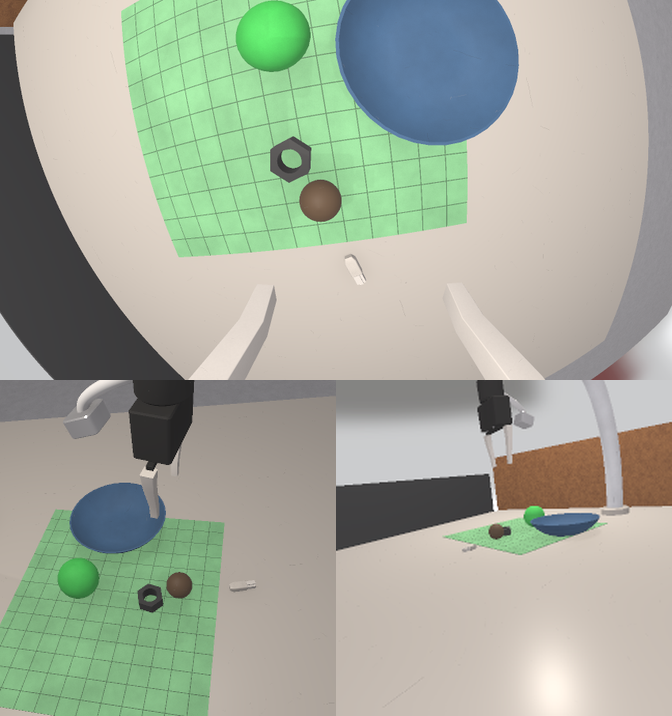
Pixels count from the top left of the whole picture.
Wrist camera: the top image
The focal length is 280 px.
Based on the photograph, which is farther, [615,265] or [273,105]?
[615,265]

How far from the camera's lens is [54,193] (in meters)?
0.314

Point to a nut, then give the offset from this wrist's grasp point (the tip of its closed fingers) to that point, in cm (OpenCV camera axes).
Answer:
(284, 169), offset (-6.3, -6.6, 16.5)

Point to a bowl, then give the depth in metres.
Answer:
(428, 64), 0.248 metres

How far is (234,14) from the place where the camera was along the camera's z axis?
236 millimetres

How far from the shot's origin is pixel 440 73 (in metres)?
0.250

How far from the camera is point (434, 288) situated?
34.4 centimetres

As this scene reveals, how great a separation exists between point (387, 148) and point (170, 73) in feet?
0.848

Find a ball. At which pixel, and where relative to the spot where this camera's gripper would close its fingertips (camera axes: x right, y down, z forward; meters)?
[320,200], offset (-0.026, -0.035, 0.146)

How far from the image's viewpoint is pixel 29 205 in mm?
287

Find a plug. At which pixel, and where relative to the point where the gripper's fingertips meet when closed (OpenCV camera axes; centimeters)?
(354, 269), offset (1.1, 5.0, 20.8)

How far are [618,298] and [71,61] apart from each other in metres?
1.160

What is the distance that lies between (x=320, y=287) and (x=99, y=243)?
37.8 cm

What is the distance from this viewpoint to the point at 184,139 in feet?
0.924

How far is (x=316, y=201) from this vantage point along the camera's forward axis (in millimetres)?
258

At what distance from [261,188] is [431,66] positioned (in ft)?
0.725

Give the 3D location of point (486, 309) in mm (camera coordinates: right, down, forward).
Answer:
(234, 187, 360)

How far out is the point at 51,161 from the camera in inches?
11.55

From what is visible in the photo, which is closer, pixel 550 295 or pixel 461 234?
pixel 461 234

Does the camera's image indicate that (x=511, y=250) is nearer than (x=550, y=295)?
Yes

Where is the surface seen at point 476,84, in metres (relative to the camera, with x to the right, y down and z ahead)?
(0.144, -0.108, 0.245)
